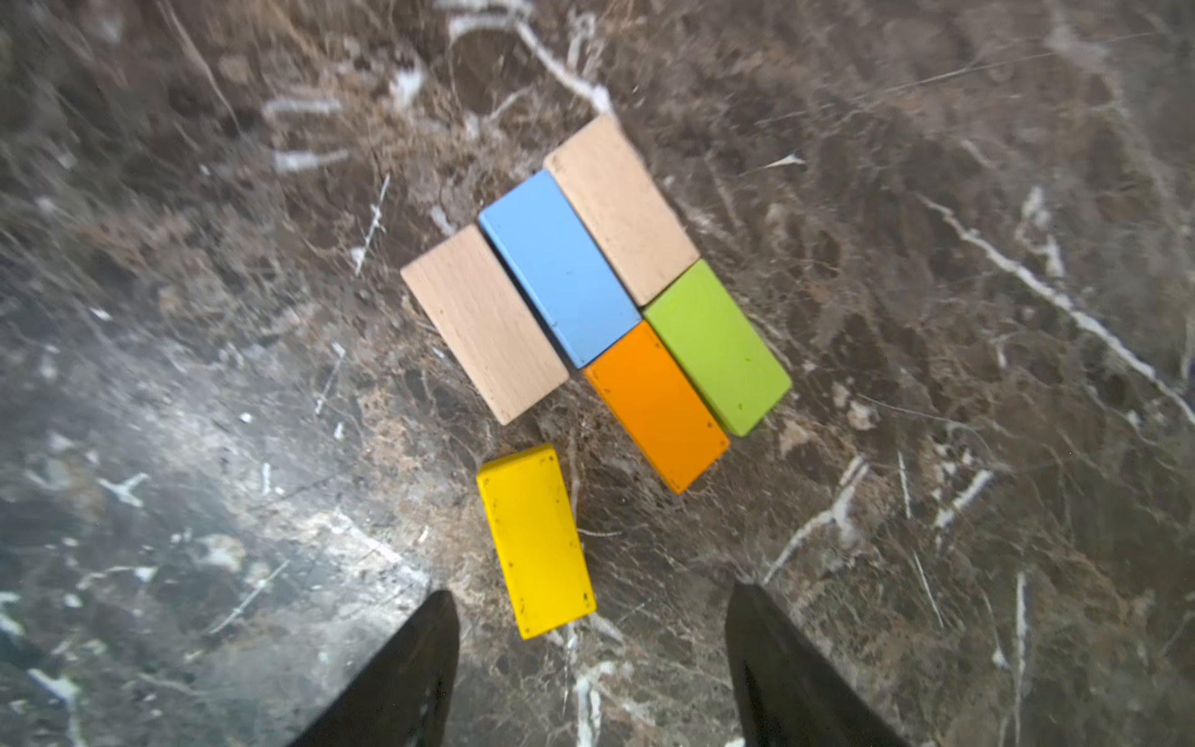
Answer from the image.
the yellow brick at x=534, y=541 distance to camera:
0.150 m
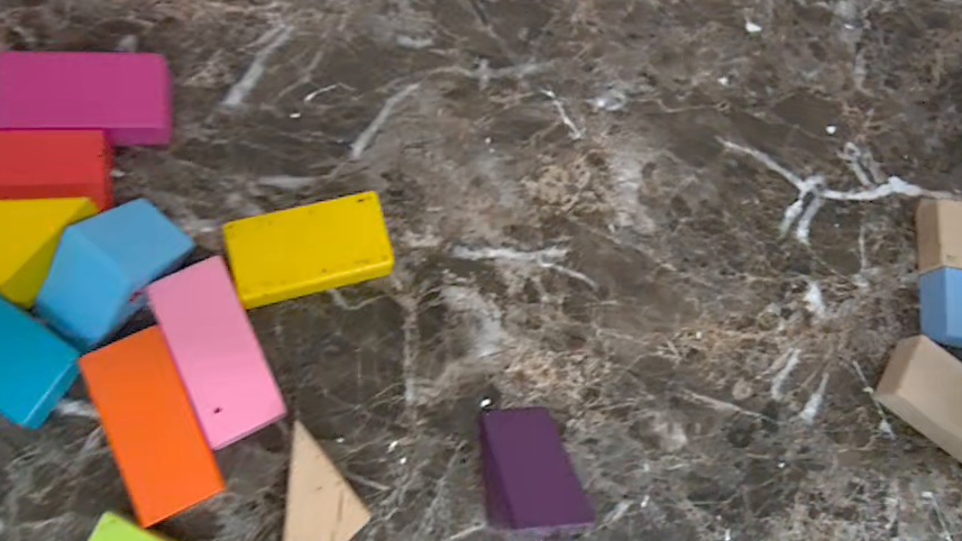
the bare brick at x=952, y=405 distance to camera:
0.315 m
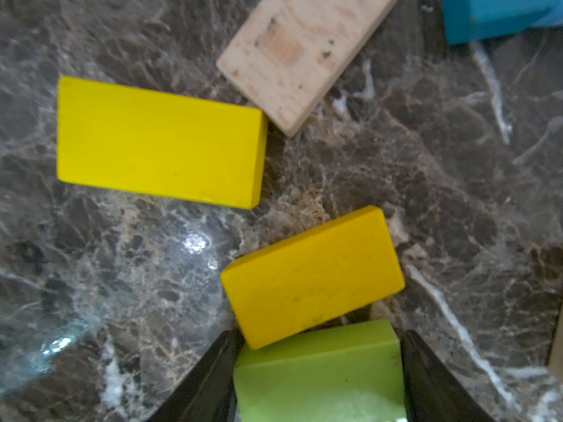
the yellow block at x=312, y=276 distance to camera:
0.083 m
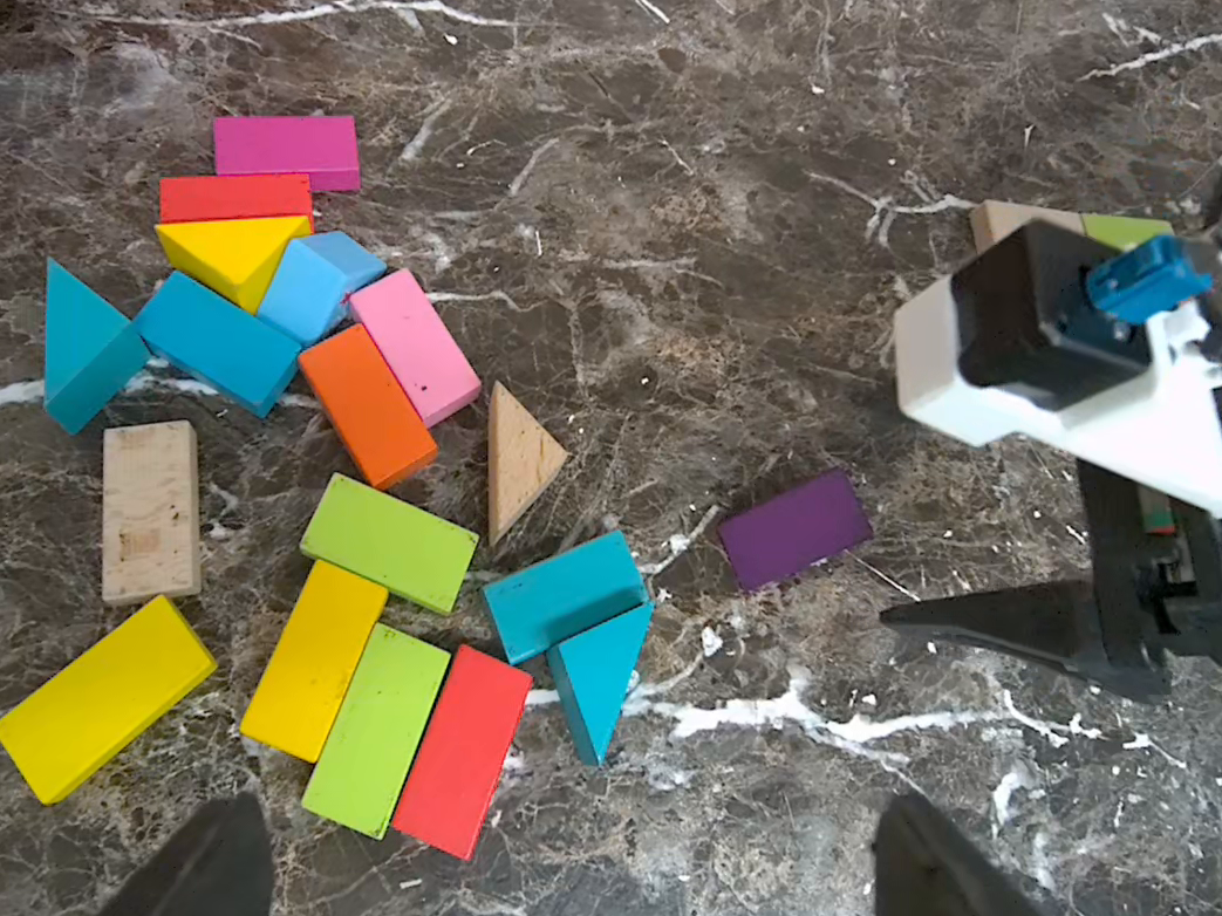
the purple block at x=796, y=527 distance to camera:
0.341 m
